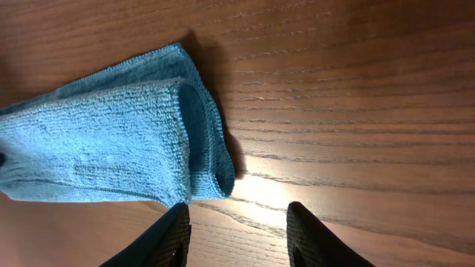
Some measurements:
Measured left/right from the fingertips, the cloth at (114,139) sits 0.086 m to the left.
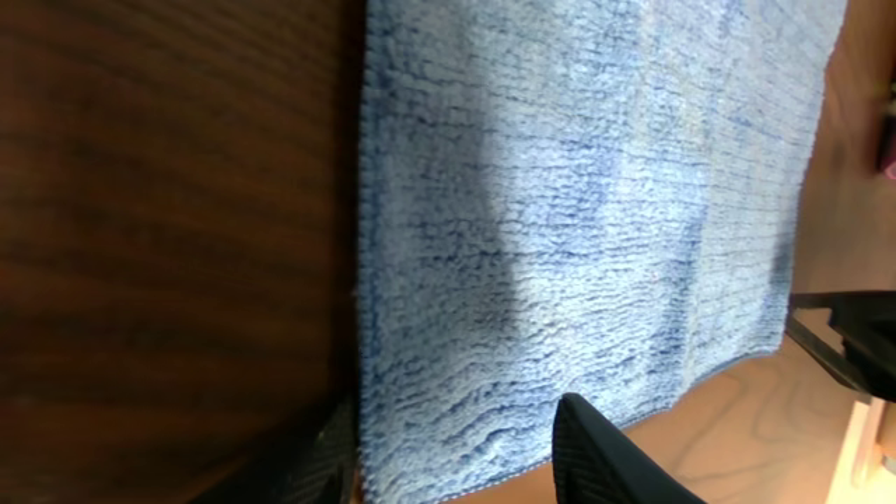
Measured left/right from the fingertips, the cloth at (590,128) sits 0.040 m to the right.
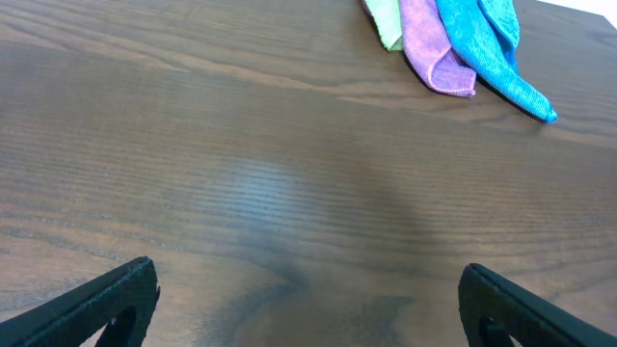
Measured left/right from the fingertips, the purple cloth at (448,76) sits 0.152 m to the right.
